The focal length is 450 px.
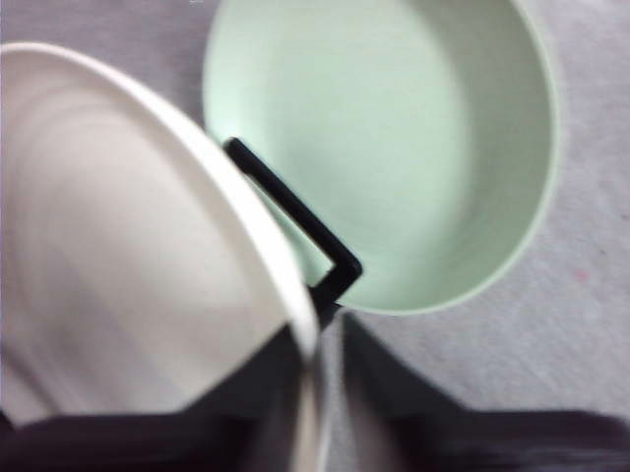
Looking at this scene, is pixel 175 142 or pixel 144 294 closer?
pixel 175 142

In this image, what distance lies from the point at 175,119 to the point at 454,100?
5.32 inches

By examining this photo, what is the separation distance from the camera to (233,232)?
0.15 meters

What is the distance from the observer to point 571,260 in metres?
0.38

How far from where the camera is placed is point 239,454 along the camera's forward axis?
0.223 feet

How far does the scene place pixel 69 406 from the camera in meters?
0.19

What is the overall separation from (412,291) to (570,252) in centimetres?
20.4

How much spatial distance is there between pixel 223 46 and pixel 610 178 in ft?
1.25

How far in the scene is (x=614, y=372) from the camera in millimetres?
342

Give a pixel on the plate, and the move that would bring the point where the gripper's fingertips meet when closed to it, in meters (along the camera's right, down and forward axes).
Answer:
[128,256], offset (-0.072, -0.020, 0.034)

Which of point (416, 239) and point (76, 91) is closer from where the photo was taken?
point (76, 91)

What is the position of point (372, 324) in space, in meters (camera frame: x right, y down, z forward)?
(0.035, 0.063, 0.315)

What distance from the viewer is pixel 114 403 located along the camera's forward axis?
0.600ft

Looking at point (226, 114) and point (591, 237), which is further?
point (591, 237)

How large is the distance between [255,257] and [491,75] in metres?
0.13

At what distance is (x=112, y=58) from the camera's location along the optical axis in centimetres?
36.5

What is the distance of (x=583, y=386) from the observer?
1.084ft

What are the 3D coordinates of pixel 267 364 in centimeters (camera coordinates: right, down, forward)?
(-1.2, 2.8, 9.8)
